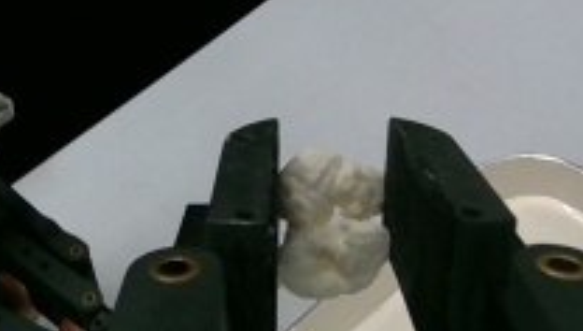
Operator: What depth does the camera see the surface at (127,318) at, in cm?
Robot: around 6.1 cm
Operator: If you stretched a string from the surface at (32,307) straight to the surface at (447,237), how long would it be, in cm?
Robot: around 21.3 cm
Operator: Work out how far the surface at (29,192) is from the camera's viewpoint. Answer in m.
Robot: around 0.493 m
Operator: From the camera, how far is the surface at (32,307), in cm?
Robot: around 24.4 cm
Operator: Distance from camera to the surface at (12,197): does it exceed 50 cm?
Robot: no
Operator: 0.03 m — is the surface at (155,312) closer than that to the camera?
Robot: no
